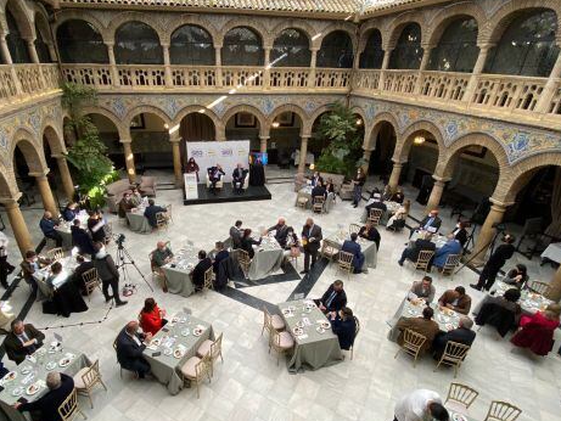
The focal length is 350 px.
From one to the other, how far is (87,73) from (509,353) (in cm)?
1825

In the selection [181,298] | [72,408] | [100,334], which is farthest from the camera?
[181,298]

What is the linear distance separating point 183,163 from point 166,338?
15599 mm

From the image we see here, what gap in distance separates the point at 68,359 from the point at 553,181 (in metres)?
17.7

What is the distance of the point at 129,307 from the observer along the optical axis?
29.4ft

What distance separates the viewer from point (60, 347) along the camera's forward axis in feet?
21.1

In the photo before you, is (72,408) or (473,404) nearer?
(72,408)

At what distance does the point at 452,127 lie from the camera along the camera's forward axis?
1318 centimetres

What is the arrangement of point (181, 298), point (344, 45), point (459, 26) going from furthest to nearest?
point (344, 45), point (459, 26), point (181, 298)

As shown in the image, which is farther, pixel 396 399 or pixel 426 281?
pixel 426 281

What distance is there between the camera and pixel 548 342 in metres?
8.29

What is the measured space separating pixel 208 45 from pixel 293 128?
23.3ft

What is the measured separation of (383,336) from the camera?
877cm

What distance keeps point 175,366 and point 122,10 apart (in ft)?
47.8

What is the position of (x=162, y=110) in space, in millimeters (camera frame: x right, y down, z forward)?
(-5672, -4722, 16362)

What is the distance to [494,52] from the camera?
1311 cm

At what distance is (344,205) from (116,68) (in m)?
12.1

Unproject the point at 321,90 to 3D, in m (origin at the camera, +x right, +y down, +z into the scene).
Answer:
(1.94, -5.91, 18.24)

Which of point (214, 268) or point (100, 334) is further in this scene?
point (214, 268)

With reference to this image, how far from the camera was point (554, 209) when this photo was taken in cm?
1406

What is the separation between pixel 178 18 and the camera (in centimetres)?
1511

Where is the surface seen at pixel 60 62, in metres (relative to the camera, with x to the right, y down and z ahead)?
(-9.58, -6.37, 14.58)

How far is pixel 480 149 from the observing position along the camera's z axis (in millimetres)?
16537
